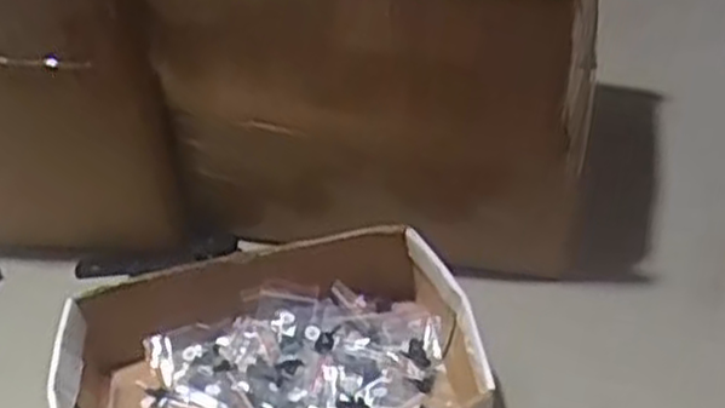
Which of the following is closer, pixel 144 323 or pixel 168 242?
pixel 144 323

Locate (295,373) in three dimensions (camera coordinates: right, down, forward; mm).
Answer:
(-44, 114, 624)

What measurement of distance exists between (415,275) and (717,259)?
0.793 ft

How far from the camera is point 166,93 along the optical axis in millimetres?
715

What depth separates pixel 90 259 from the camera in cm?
77.8

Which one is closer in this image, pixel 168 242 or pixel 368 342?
pixel 368 342

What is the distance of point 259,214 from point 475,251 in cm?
18.5

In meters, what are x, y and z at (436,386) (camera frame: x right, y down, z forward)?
(0.050, 0.124, 0.623)

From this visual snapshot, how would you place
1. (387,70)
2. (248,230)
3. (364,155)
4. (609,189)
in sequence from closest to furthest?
1. (387,70)
2. (364,155)
3. (248,230)
4. (609,189)

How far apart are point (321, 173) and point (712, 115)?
0.42 m

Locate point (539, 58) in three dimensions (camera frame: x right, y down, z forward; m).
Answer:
(0.114, -0.094, 0.594)

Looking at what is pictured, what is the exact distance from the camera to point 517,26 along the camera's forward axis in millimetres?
574

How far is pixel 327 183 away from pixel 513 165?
0.16 metres

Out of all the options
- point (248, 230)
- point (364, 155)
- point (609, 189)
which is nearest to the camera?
point (364, 155)

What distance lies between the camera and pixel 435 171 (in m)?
0.69

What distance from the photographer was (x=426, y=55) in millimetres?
612

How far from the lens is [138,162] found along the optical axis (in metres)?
0.72

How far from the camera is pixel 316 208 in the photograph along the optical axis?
0.77 metres

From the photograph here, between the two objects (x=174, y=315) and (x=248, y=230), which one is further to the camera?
(x=248, y=230)

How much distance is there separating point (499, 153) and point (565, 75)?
8.1 cm

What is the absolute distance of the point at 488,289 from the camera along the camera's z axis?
69.5 centimetres

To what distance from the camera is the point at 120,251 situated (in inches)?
30.41

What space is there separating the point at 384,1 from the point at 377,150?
5.11 inches
